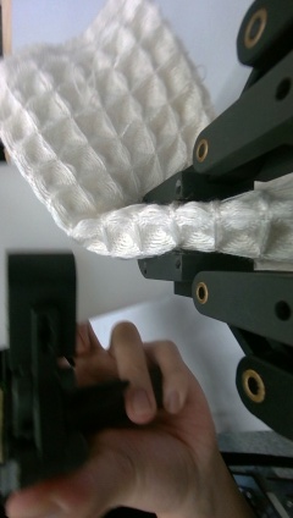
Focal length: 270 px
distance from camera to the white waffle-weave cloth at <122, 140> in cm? It's about 10.6 cm away.
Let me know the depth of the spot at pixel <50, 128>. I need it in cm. The depth is 9.4 cm.
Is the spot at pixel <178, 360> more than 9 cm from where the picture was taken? yes
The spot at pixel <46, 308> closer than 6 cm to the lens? no
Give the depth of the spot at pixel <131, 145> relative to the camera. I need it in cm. 10.9 cm, roughly.
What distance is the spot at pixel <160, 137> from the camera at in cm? Close to 11.5 cm.
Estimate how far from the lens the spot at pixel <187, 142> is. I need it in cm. 12.0 cm or so.
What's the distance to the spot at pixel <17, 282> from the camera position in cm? Depth: 8.6 cm.
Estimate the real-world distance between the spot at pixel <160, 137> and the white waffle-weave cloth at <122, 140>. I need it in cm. My estimate is 1.9 cm.
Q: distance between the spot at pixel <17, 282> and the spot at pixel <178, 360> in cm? Straight line: 12.9 cm.
